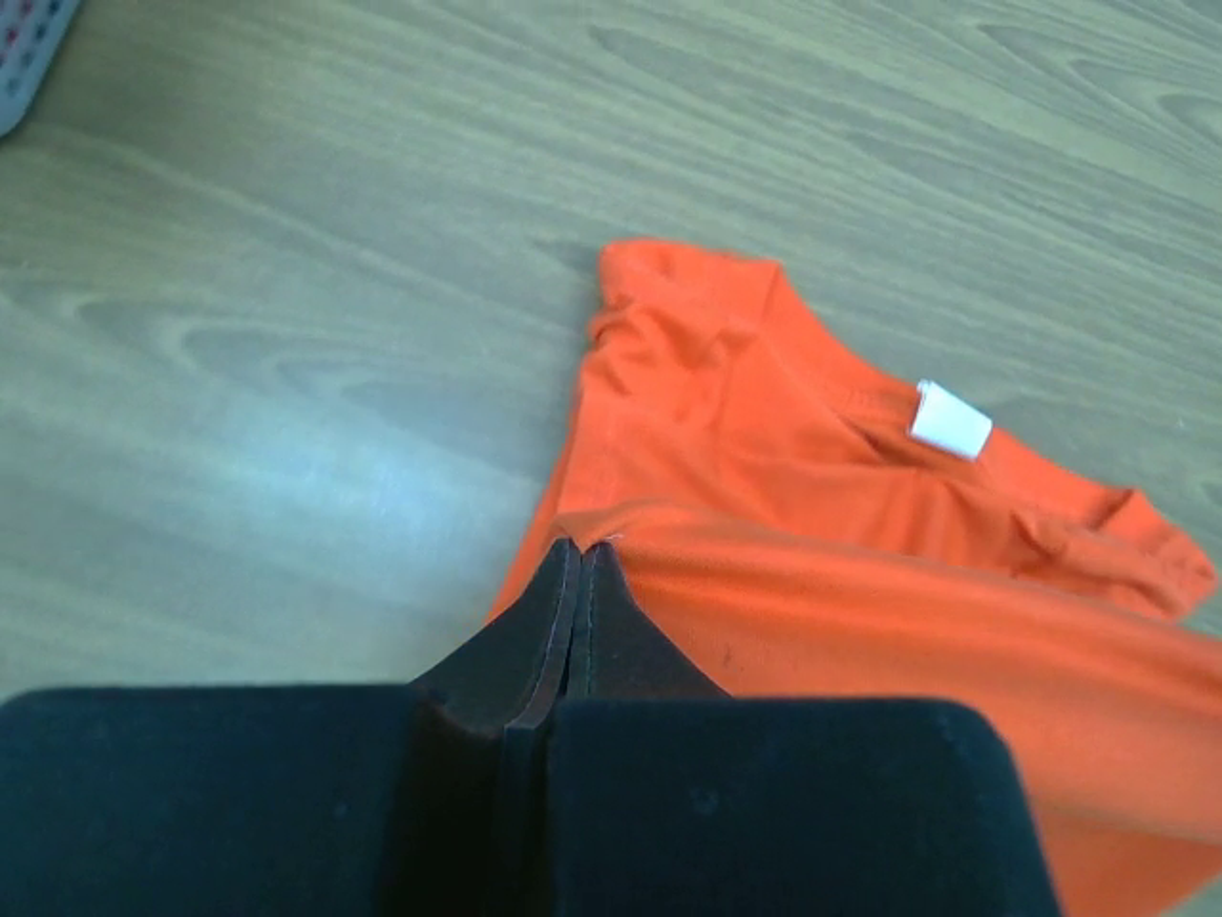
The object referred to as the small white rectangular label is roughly 1 inch long.
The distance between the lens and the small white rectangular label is 11 inches.
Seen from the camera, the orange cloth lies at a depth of 7 inches.
